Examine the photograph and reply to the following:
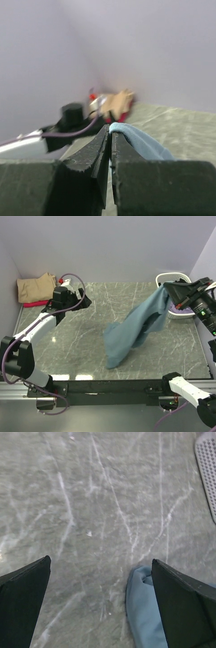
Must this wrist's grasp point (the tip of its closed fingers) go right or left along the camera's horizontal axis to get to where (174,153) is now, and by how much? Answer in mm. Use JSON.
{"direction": "right", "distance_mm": 266}

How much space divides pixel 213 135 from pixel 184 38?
39.8cm

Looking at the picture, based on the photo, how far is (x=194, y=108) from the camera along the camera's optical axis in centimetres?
82.8

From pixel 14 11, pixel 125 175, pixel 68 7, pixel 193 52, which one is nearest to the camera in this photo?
pixel 125 175

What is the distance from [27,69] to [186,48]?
0.70 metres

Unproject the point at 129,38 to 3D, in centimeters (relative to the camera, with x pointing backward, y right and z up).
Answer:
(-79.0, 9.7, 31.1)

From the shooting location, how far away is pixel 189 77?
730 mm

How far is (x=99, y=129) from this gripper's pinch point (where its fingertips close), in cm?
44.0

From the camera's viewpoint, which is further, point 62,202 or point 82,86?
point 82,86

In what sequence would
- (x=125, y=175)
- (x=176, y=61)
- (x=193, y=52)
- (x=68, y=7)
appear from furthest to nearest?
(x=68, y=7) > (x=176, y=61) > (x=193, y=52) > (x=125, y=175)

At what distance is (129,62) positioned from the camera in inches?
35.15

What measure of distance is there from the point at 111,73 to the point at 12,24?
0.53 metres

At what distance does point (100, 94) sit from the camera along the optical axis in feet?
3.64

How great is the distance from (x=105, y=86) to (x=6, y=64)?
0.59 metres

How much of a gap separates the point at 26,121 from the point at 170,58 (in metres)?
0.72

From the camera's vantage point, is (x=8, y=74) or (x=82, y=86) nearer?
(x=8, y=74)

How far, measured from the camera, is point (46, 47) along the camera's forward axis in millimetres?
882

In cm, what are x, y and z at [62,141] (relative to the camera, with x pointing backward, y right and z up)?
(-54.0, -13.5, -10.2)

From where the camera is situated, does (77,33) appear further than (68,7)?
Yes

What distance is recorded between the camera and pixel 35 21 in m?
0.83

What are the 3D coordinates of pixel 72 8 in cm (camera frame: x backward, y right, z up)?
(-87.4, -17.6, 48.9)

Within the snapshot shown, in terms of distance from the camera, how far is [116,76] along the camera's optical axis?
103.3cm

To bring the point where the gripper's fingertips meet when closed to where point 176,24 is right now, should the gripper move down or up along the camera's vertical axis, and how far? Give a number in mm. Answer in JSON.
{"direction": "up", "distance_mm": 316}

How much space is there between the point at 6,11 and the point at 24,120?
472mm

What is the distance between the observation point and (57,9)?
2.927 ft

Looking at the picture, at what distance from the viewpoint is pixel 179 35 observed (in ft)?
2.08

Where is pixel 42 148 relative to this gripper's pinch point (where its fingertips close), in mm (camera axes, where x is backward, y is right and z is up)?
(-374, -191, -99)
